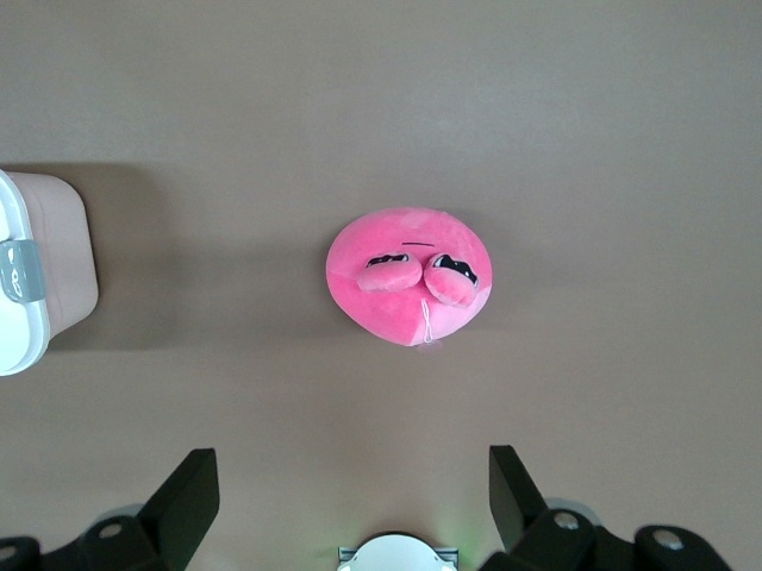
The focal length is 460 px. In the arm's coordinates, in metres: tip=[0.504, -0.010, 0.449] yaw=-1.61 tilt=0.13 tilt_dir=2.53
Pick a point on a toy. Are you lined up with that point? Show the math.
Toy: pixel (408, 270)
Where the gripper would land: (390, 286)
Offset right in the picture ≈ 0.017 m
Offset up in the picture ≈ 0.014 m
Picture right, in the arm's axes = (cos(yaw), sin(yaw)) = (cos(-1.61), sin(-1.61)) = (-0.039, -0.999)
Picture up, in the arm's axes = (-sin(yaw), cos(yaw)) = (0.999, -0.039)
Move = offset right × picture right + offset up × picture up = 0.017 × (-0.039, -0.999) + 0.014 × (0.999, -0.039) = (0.013, -0.018) m
Target = tip + move = (0.504, -0.010) + (0.013, -0.018) = (0.517, -0.028) m
Length of the move = √(0.013² + (-0.018)²) = 0.022 m
Lined up (within 0.02 m)? 0.022 ≥ 0.02, so no
